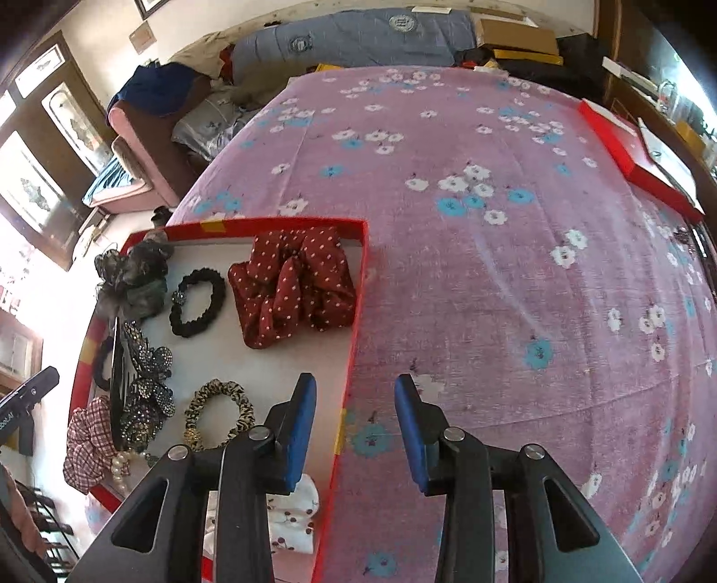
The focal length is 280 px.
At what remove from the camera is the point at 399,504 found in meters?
0.133

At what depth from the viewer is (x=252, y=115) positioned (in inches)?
43.58

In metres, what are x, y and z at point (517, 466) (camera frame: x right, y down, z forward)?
(0.048, 0.046, 0.062)

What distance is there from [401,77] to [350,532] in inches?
24.12

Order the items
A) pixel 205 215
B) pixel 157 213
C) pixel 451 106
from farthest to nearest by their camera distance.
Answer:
pixel 157 213, pixel 451 106, pixel 205 215

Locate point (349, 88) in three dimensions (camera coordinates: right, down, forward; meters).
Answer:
(-0.008, -0.381, 0.363)

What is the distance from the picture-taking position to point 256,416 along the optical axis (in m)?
0.162

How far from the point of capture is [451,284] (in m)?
0.188

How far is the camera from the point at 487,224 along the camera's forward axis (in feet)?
0.675

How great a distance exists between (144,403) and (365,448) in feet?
0.496

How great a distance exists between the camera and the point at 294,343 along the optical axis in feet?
0.587

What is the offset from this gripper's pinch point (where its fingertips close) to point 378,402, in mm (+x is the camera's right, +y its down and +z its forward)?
(14, 21, 33)

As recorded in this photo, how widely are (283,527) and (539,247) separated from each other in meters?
0.265

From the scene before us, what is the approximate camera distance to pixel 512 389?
151 millimetres

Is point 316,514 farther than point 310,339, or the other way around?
point 310,339

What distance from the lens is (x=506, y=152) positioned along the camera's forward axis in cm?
24.5

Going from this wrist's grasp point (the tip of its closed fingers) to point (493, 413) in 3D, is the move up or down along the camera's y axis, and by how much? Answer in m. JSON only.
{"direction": "down", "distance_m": 0.028}

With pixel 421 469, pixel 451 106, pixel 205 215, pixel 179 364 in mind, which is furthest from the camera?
pixel 451 106

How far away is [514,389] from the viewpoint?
0.495 feet

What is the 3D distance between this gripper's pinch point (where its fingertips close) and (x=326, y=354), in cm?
4.9

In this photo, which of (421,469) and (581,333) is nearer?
(421,469)

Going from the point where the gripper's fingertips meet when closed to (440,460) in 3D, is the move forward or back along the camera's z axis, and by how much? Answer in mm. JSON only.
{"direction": "back", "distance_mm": 61}

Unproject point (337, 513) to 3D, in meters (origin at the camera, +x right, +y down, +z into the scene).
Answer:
(-0.010, 0.124, 0.135)

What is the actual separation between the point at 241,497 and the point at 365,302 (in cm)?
15.4

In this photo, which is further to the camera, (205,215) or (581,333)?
(205,215)

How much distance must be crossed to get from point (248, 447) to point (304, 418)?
0.026m

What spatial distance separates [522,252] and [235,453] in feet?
0.751
